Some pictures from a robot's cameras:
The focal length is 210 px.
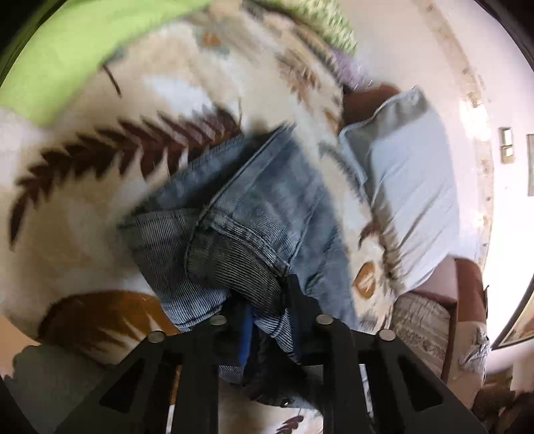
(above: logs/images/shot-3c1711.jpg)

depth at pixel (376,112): 0.47 meters.
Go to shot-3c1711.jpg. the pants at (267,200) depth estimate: 0.15 meters.
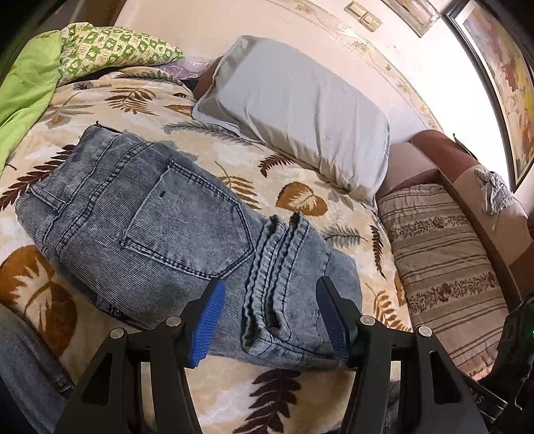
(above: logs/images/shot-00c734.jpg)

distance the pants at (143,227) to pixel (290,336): 0.17 meters.
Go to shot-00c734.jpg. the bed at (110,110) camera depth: 0.29 meters.
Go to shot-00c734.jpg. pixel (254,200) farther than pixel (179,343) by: 0.31 meters.
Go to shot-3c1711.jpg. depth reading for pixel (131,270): 0.12 meters.
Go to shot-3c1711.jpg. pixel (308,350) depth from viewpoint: 0.07 meters.
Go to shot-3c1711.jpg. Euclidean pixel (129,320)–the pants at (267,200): 0.13 meters.
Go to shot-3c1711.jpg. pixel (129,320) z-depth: 0.11 meters.
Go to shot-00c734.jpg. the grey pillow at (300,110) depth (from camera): 0.52 meters.
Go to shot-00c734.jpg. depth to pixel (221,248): 0.21 meters.
